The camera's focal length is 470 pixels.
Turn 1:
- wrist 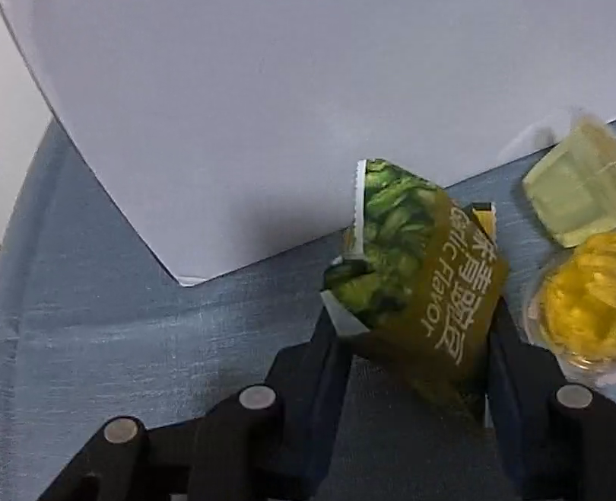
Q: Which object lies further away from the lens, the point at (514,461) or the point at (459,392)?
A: point at (459,392)
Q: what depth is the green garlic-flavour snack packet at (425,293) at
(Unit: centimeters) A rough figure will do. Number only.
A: 10
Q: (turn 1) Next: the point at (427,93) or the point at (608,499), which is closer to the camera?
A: point at (608,499)
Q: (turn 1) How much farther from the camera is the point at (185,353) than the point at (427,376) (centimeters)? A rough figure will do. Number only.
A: 5
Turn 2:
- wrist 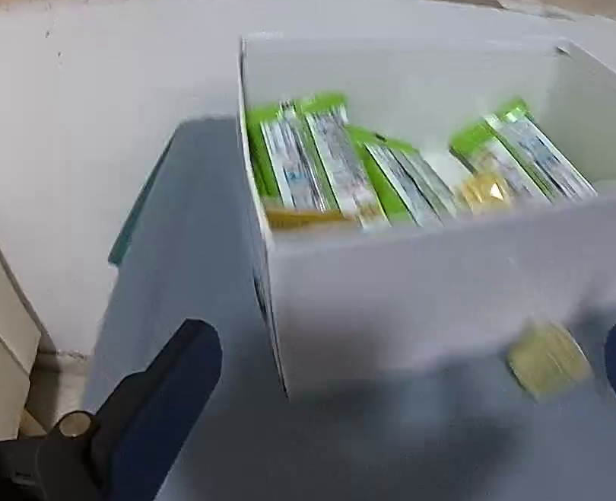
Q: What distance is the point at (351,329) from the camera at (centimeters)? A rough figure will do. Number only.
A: 21
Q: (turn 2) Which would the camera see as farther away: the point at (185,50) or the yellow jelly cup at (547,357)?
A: point at (185,50)
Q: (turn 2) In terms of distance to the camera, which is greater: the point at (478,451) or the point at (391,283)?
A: point at (478,451)
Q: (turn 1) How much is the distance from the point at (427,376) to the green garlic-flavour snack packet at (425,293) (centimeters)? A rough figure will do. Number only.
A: 2
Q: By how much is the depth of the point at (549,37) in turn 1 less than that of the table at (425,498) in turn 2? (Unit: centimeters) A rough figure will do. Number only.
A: 9
